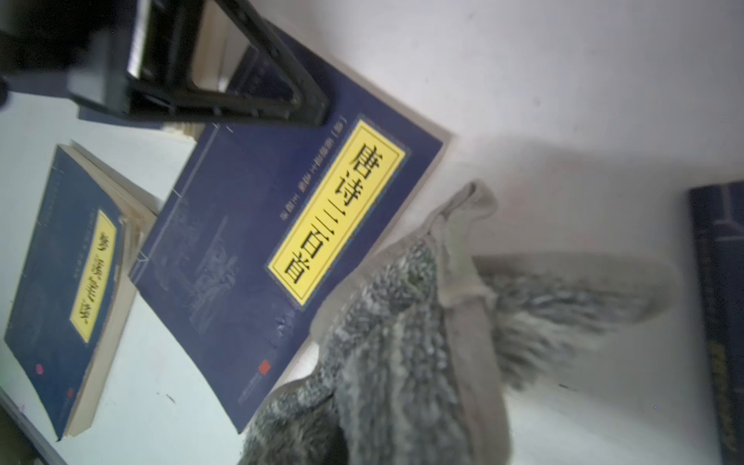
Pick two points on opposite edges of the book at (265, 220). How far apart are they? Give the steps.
True size: about 19.6 cm
Opposite edges: (179, 341), (362, 86)
Size in the image = sqrt((362 - 179)^2 + (341 - 86)^2) = 314 px
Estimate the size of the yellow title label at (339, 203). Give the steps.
True size: about 9.6 cm
Opposite edges: (285, 286), (383, 136)
Size in the image = sqrt((383 - 285)^2 + (286 - 136)^2) = 179 px
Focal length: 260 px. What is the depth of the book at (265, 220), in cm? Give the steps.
Depth = focal length * true size / size in the image = 260 * 19.6 / 314 = 16.2 cm
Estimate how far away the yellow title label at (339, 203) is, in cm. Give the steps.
Depth = focal length * true size / size in the image = 260 * 9.6 / 179 = 13.9 cm
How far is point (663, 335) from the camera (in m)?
0.10
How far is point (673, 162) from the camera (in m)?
0.10
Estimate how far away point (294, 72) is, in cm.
11.9
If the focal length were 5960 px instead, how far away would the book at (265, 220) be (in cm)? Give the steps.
Depth = focal length * true size / size in the image = 5960 * 19.6 / 314 = 372.0 cm
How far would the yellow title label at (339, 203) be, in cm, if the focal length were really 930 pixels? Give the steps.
Depth = focal length * true size / size in the image = 930 * 9.6 / 179 = 49.9 cm
